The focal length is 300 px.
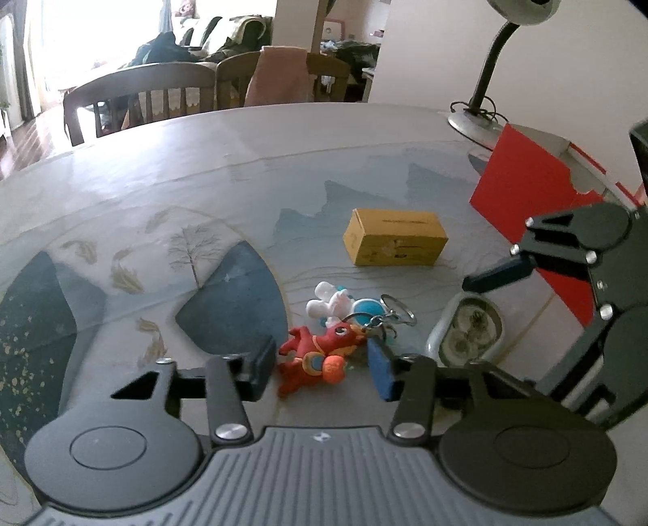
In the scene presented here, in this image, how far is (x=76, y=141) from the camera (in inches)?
21.02

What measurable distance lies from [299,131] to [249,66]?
0.570 metres

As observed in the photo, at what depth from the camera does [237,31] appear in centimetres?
129.0

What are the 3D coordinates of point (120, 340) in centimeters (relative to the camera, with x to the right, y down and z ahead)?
(-12.3, 4.8, 15.7)

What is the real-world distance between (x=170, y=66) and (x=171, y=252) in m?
0.717

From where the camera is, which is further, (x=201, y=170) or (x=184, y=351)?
(x=201, y=170)

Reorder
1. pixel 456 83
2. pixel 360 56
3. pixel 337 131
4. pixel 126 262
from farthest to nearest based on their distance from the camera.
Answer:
pixel 360 56, pixel 456 83, pixel 337 131, pixel 126 262

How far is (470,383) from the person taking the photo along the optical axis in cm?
7.7

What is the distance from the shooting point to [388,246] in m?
0.225

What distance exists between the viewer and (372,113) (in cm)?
48.6

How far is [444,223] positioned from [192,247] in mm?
238

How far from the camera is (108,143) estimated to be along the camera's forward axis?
0.328 metres

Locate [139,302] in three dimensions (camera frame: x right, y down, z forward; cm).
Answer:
(-11.9, 2.6, 17.9)

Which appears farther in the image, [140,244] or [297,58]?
[297,58]

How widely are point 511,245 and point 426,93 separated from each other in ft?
2.474

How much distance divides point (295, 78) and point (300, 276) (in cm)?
81.6

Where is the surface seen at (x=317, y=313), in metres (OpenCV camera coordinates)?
(0.001, 0.031, 0.190)

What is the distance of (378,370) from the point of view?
10.9 cm

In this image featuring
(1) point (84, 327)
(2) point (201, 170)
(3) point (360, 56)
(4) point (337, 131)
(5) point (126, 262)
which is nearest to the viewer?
(1) point (84, 327)

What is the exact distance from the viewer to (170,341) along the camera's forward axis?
0.166 m

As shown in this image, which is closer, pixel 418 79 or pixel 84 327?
pixel 84 327

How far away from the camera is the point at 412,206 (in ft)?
0.990

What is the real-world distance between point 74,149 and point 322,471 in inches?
19.25
